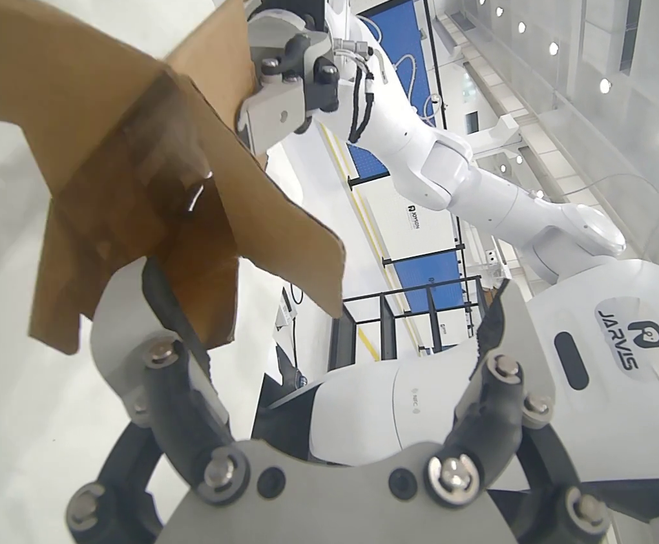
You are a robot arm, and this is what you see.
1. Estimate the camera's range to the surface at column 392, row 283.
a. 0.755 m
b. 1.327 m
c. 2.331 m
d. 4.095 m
d
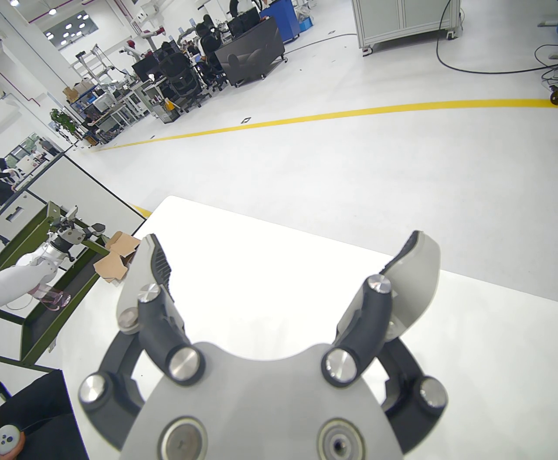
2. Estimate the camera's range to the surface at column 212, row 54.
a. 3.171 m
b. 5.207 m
a
